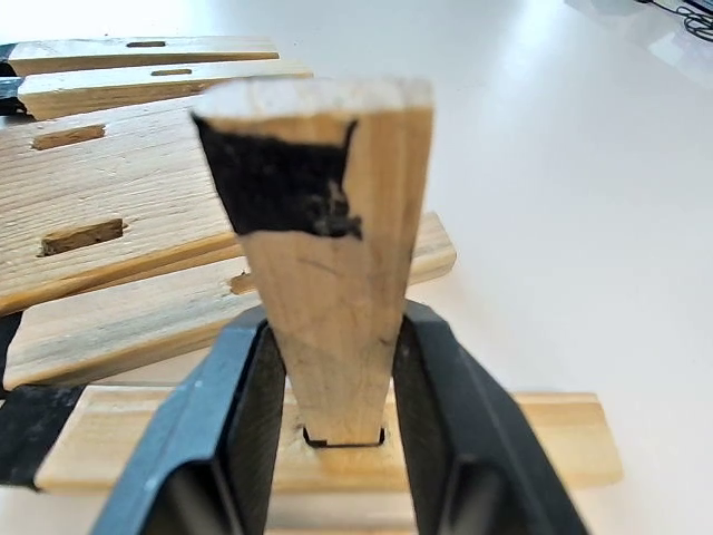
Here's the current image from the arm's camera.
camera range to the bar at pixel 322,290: 0.062 metres
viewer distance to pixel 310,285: 0.061 metres
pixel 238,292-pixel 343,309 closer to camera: pixel 343,309
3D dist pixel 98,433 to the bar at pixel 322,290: 0.098 metres
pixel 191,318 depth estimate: 0.125 metres
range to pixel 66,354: 0.115 metres
